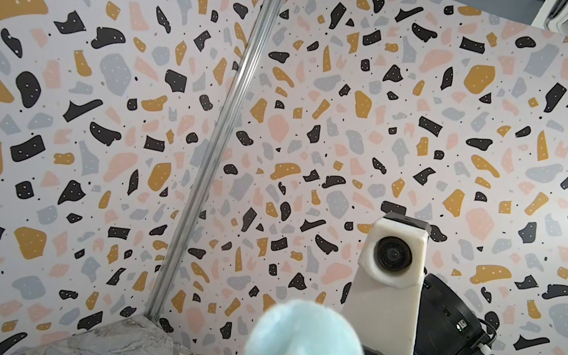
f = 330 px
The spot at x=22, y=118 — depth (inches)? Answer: Looks like 19.1 inches.
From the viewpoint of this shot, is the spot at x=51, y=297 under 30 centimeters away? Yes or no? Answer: no
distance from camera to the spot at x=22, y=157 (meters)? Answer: Maybe 0.497 meters.
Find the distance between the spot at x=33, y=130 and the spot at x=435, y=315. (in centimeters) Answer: 55.9 centimeters
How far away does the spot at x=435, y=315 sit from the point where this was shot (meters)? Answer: Somewhere near 0.232 meters.
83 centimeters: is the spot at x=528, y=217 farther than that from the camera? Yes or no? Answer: no
